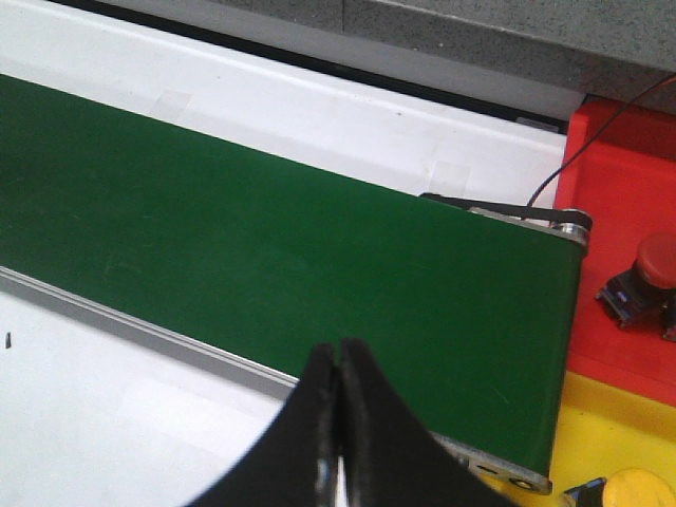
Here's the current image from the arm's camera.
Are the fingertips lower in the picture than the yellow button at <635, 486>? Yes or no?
No.
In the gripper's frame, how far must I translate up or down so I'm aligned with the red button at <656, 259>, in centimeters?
It's 5.3 cm down in the gripper's frame.
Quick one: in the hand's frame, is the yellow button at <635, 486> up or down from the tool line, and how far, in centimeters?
It's 13.3 cm down.
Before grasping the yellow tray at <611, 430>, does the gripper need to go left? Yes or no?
No
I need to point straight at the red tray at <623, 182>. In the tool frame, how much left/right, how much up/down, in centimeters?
Move 24.0 cm right and 3.8 cm down.
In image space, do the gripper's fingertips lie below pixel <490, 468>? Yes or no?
No.
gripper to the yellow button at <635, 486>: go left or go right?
right
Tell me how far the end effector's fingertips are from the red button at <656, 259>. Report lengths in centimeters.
Roughly 28.6 cm.
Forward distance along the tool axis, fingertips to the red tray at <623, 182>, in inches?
Approximately 13.4 in.
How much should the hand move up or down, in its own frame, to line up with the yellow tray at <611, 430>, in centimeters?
You'd move 16.5 cm down.
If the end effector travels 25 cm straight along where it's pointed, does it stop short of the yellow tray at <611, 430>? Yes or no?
No
